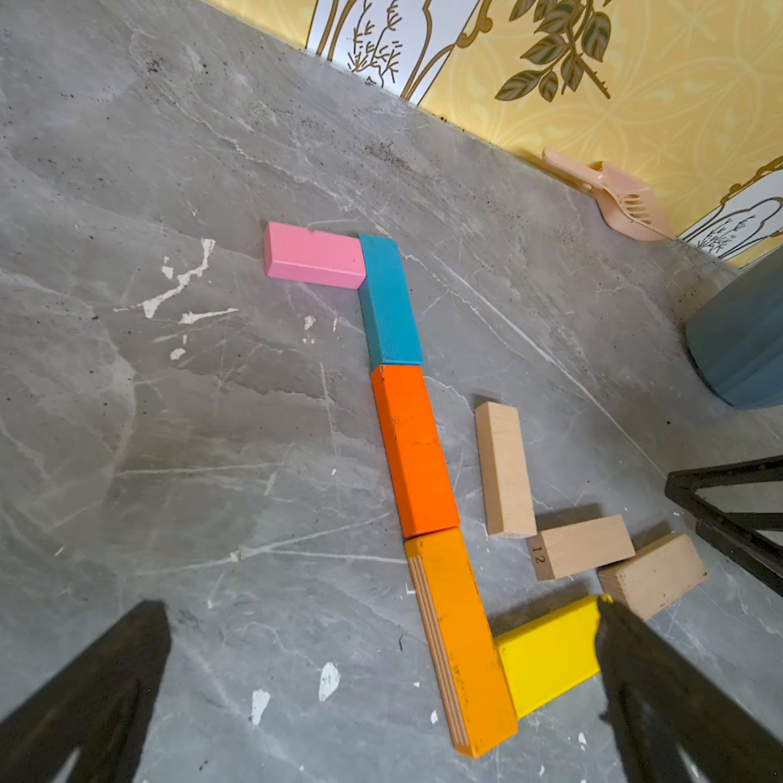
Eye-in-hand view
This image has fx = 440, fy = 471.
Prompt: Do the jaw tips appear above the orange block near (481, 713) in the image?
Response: Yes.

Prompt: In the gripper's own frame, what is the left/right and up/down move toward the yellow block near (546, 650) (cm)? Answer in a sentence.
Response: Move the gripper 8.8 cm to the right and 12.9 cm down.

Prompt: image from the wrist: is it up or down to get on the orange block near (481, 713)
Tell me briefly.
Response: Down from the camera's view.

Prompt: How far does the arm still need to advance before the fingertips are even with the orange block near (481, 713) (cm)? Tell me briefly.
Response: The orange block near (481, 713) is 5.0 cm ahead.

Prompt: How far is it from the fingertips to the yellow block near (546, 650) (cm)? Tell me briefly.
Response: Something like 17.5 cm.

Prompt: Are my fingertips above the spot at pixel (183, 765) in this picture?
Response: Yes.

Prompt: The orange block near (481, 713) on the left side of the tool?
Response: no

